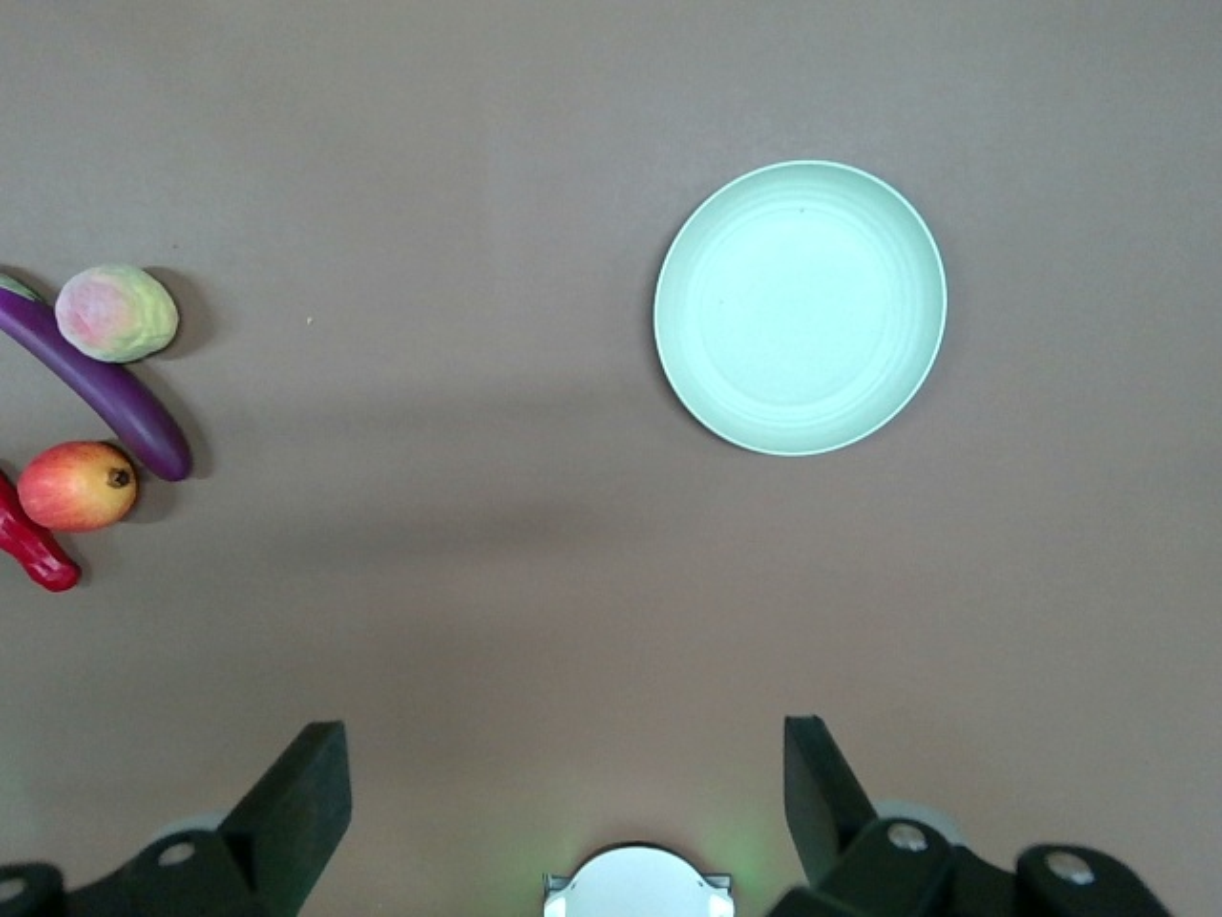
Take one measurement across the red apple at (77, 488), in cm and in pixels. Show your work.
Real size ≈ 7.4 cm
Edge pixels: (77, 442), (77, 532)
Size in pixels = 532 − 442 = 90 px
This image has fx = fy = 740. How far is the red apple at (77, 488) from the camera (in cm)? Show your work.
Distance from the camera = focal length × real size ÷ size in pixels = 740 × 7.4 ÷ 90 = 60.8 cm
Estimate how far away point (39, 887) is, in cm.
9.6
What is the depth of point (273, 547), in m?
0.665
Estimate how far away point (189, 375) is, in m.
0.631
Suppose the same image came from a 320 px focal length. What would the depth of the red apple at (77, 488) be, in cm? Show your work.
Distance from the camera = focal length × real size ÷ size in pixels = 320 × 7.4 ÷ 90 = 26.3 cm
